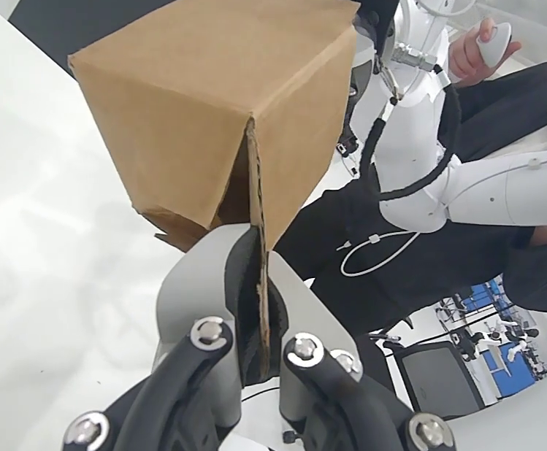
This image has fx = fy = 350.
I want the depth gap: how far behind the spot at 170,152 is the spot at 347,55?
26 mm

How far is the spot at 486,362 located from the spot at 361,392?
6942 mm

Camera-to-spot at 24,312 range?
301 mm

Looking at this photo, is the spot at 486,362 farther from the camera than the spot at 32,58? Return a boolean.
True

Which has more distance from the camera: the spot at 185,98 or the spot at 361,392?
The spot at 185,98

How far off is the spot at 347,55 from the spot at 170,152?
85 mm

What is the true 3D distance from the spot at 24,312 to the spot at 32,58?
369 mm

